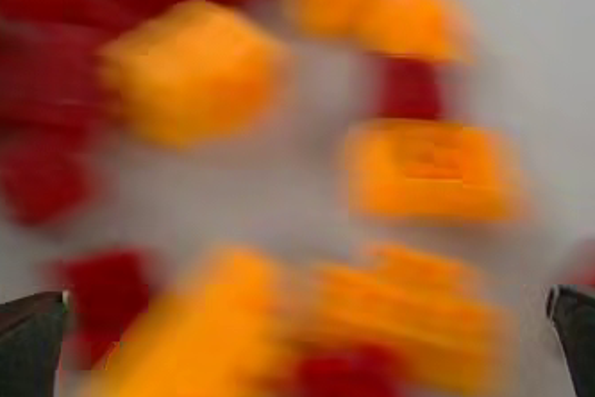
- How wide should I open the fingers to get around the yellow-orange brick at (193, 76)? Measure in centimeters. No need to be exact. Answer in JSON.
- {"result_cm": 6}
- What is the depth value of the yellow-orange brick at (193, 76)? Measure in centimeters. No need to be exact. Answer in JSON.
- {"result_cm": 23}
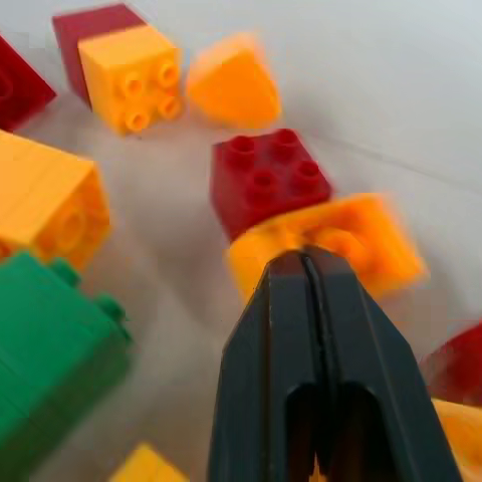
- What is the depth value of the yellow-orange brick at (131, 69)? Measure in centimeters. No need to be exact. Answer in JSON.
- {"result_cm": 13}
